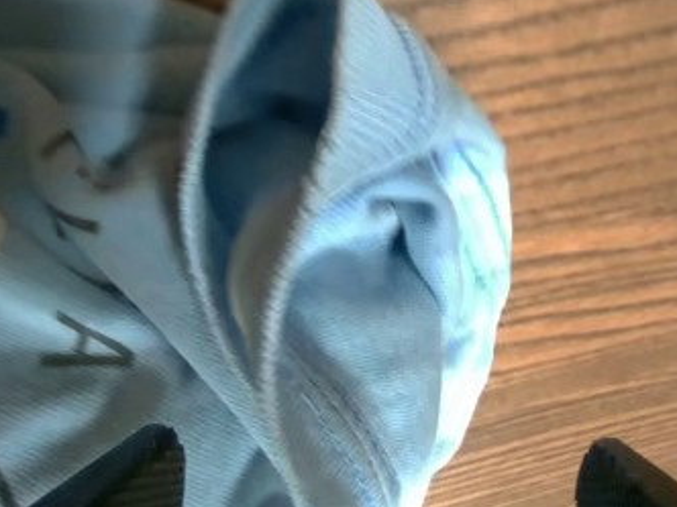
Input: Please report the distance between the lens and the spot at pixel (15, 216). Use centimeters.
Output: 11.5 cm or so.
Input: The spot at pixel (659, 214) is how far from the camera, in centimeters?
Output: Looks like 20.4 cm.
Input: which is deeper the spot at pixel (66, 222) or the spot at pixel (574, 192)
Output: That would be the spot at pixel (574, 192).
Input: Checking: how far is the spot at pixel (239, 455) from my camera right now, in centimeters?
Output: Maybe 12.9 cm.
Input: Quick one: depth of the spot at pixel (62, 182), in centimeters?
Output: Roughly 11.5 cm from the viewpoint.
Input: How much distance separates the camera from the spot at pixel (145, 247), in centimeters?
Output: That's 11.2 cm.
Input: Not the pixel distance, the real one: how far is the spot at pixel (15, 216) from the spot at pixel (574, 192), in centimeters?
Output: My estimate is 14.5 cm.
